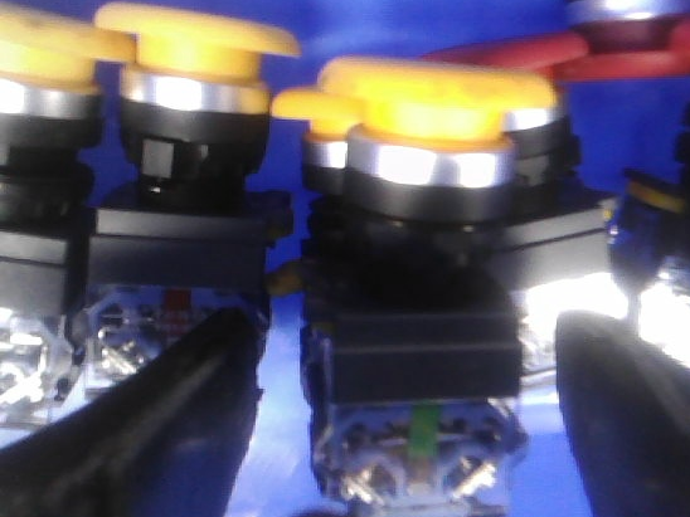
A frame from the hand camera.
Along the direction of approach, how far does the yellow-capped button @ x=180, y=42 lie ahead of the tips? roughly 11 mm
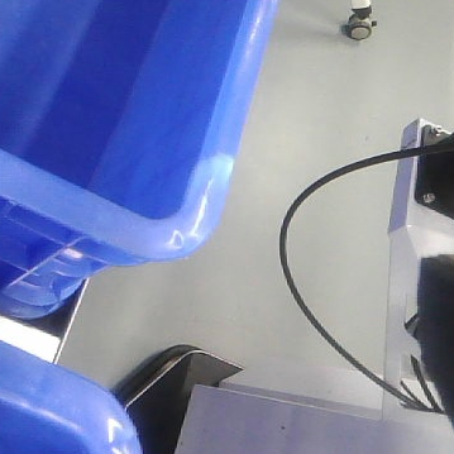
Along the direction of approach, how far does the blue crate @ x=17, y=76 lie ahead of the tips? roughly 271 mm
